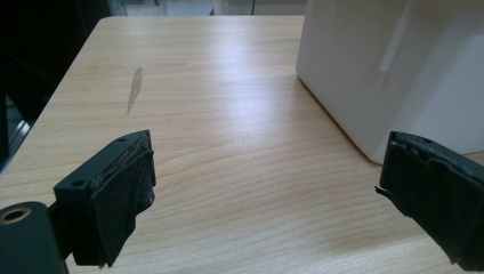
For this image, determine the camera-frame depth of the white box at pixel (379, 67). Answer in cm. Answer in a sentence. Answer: The distance from the camera to the white box at pixel (379, 67) is 15.5 cm.
